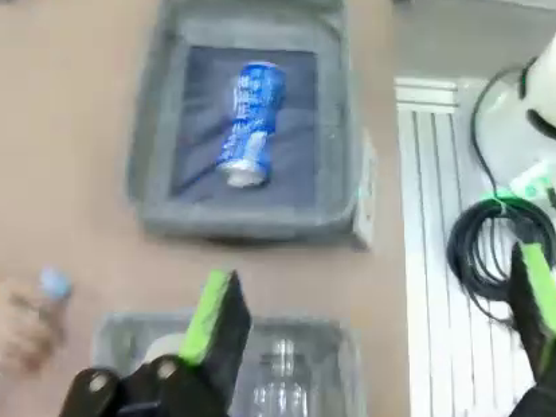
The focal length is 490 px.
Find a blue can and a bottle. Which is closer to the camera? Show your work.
Blue can: at (259, 88), depth ≈ 52.3 cm
Bottle: at (57, 288), depth ≈ 41.2 cm
Depths: 41.2 < 52.3
Closer to the camera: bottle
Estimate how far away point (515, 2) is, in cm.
188.4
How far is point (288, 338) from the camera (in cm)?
42.6
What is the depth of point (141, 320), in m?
0.354
